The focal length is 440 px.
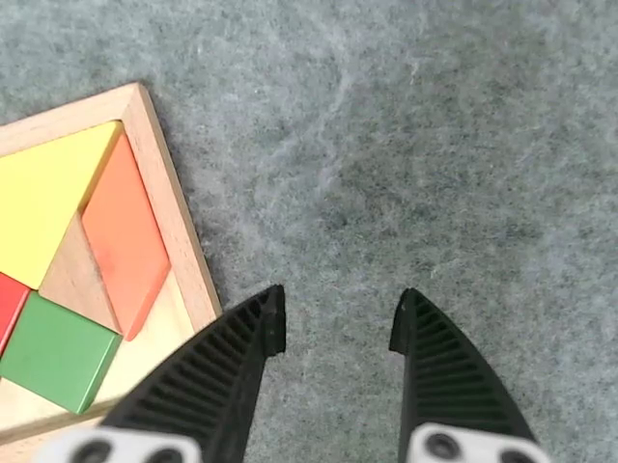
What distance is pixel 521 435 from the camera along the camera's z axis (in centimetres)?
7.9

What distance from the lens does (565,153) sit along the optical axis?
165 mm

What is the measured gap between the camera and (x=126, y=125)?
0.531ft

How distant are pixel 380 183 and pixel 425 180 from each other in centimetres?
1.7

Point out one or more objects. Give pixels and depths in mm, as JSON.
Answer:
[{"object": "orange parallelogram", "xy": [126, 247], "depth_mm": 167}, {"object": "green square", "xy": [58, 351], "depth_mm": 173}]

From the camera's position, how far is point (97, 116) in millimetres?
162

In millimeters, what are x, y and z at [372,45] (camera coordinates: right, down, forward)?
(25, -67, 163)

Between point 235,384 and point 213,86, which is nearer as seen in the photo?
point 235,384

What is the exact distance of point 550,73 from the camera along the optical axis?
163mm

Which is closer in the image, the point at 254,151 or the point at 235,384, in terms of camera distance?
the point at 235,384

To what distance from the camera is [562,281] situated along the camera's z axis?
169mm

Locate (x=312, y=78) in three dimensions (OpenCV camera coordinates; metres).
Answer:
(0.003, -0.056, 0.165)

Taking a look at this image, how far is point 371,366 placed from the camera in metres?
0.174

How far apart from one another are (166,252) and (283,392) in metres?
0.072

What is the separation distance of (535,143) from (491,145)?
0.65 inches

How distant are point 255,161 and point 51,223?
0.263 feet

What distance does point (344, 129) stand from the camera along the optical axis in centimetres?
16.6
